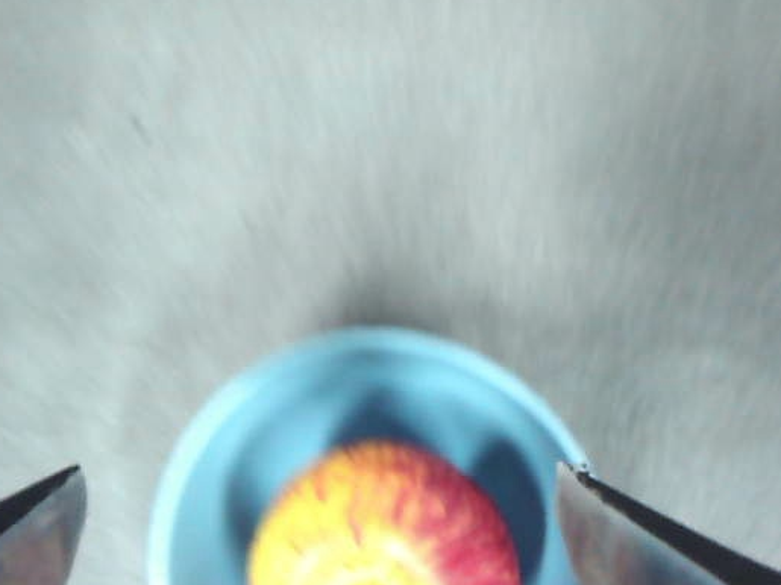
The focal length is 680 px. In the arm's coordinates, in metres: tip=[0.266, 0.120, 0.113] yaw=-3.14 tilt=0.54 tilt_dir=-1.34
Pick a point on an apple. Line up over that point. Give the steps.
Apple: pixel (387, 573)
Spot straight below the gripper: (350, 478)
Error right in the picture ≈ 0.009 m
Error up in the picture ≈ -0.022 m
Picture right, in the arm's axes = (cos(yaw), sin(yaw)) = (cos(-3.14), sin(-3.14)) = (-1.000, -0.002)
Picture up, in the arm's axes = (-sin(yaw), cos(yaw)) = (0.002, -1.000)
Move = error right × picture right + error up × picture up = 0.009 × (-1.000, -0.002) + (-0.022) × (0.002, -1.000) = (-0.009, 0.022) m
Goal = tip + move = (0.266, 0.120) + (-0.009, 0.022) = (0.257, 0.142) m
Length of the move = √((-0.009)² + 0.022²) = 0.024 m
Lined up before moving (within 0.02 m)? 0.024 ≥ 0.02, so no
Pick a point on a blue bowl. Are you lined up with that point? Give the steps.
Blue bowl: pixel (214, 522)
Spot straight below the gripper: (350, 478)
Error right in the picture ≈ -0.045 m
Error up in the picture ≈ -0.014 m
Picture right, in the arm's axes = (cos(yaw), sin(yaw)) = (cos(-3.14), sin(-3.14)) = (-1.000, -0.002)
Picture up, in the arm's axes = (-sin(yaw), cos(yaw)) = (0.002, -1.000)
Move = error right × picture right + error up × picture up = -0.045 × (-1.000, -0.002) + (-0.014) × (0.002, -1.000) = (0.045, 0.014) m
Goal = tip + move = (0.266, 0.120) + (0.045, 0.014) = (0.311, 0.134) m
Length of the move = √(0.045² + 0.014²) = 0.047 m
Lined up (within 0.02 m)? 0.047 ≥ 0.02, so no
